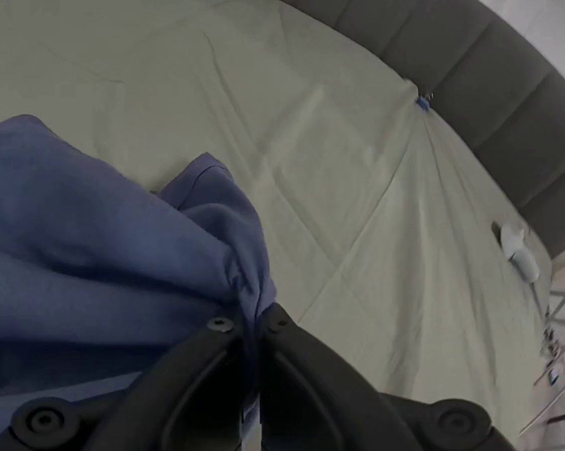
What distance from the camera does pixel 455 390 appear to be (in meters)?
0.208

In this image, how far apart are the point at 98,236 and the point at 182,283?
0.147 ft

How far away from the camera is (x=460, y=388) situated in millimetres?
211

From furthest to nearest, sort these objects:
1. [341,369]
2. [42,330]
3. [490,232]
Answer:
[490,232] → [42,330] → [341,369]

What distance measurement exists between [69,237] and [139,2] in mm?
503

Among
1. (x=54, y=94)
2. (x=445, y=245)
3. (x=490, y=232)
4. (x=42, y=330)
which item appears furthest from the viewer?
(x=490, y=232)

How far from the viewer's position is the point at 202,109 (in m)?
0.259

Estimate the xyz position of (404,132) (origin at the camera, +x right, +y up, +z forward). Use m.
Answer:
(0.186, 0.133, 0.394)

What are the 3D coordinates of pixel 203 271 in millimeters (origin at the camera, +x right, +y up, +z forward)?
(-33, -20, 119)

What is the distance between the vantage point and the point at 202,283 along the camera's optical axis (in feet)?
0.394

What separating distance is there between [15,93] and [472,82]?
0.760 m

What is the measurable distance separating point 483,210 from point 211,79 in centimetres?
44.8

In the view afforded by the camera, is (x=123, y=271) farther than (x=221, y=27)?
No

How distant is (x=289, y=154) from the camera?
274mm

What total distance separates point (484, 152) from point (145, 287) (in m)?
0.672

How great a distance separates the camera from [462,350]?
0.774 feet

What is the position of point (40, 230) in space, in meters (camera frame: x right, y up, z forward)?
(-0.120, -0.007, 0.110)

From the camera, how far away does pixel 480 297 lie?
0.936 ft

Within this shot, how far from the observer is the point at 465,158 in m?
0.455

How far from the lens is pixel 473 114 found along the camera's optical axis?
50.8 centimetres

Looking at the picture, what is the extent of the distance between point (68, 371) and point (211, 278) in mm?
88

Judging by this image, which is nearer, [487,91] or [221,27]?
[221,27]

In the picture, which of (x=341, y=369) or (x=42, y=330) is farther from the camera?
(x=42, y=330)
